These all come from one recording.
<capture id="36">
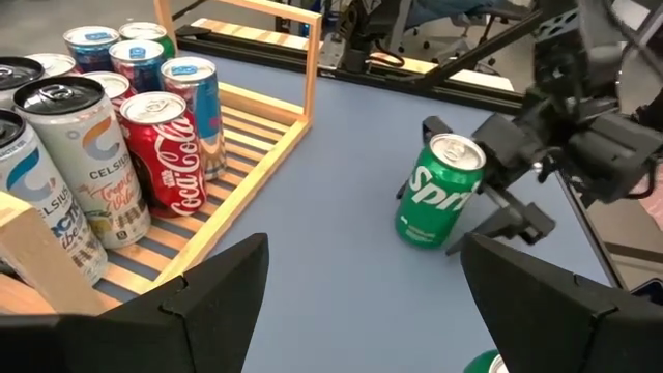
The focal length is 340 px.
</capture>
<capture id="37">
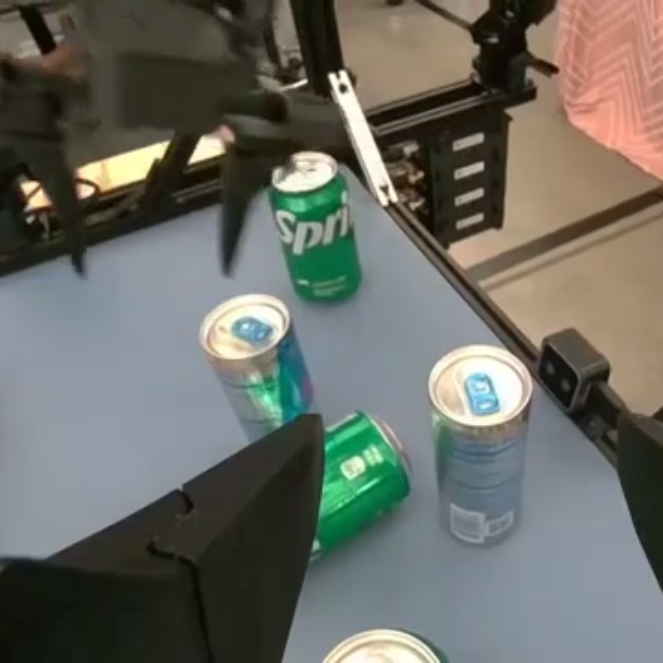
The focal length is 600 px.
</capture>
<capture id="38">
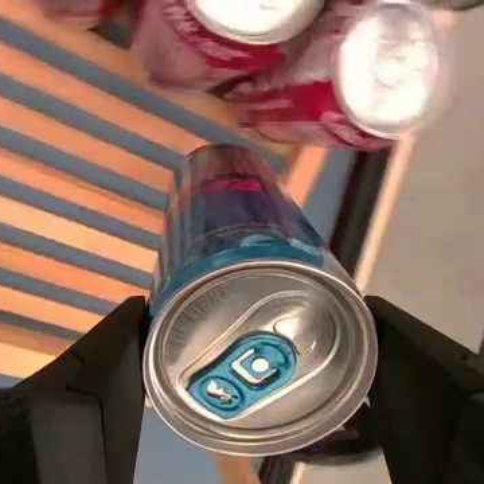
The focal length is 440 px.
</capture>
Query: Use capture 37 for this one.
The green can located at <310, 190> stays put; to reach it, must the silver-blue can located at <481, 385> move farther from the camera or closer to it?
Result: farther
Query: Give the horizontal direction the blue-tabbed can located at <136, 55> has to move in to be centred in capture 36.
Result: right
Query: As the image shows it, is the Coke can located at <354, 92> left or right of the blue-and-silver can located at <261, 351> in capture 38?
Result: right
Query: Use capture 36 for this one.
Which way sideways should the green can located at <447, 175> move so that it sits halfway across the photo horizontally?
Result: left
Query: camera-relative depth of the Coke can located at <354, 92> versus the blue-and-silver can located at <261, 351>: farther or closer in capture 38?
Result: farther
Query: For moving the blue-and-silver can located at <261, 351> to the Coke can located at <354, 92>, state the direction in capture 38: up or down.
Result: up
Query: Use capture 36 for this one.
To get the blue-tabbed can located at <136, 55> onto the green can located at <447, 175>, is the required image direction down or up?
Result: down
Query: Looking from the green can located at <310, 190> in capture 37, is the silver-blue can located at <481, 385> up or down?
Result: down
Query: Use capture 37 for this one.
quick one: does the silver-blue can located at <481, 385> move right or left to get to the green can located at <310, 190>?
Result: left
